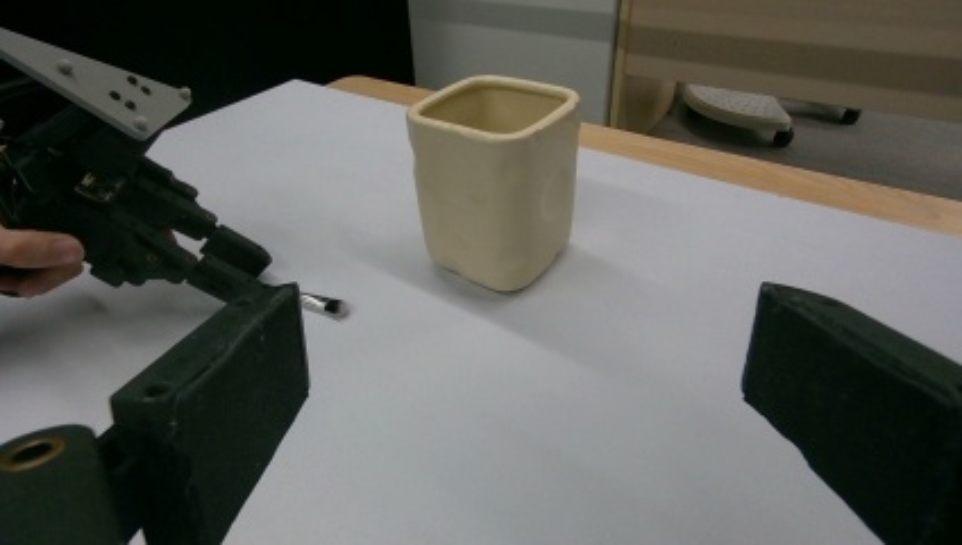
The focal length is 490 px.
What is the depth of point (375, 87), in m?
0.687
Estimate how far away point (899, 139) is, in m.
1.710
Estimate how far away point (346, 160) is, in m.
0.474
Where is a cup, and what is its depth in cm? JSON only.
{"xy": [518, 210], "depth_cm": 26.7}
